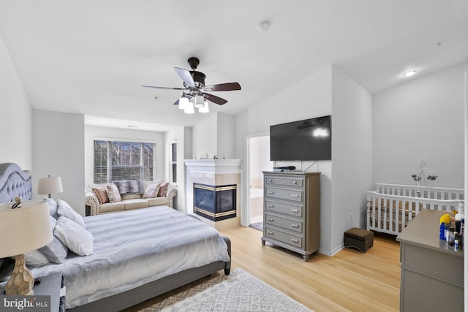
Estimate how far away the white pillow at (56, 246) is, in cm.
174.2
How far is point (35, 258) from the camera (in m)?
1.683
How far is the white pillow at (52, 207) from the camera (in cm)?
250.5
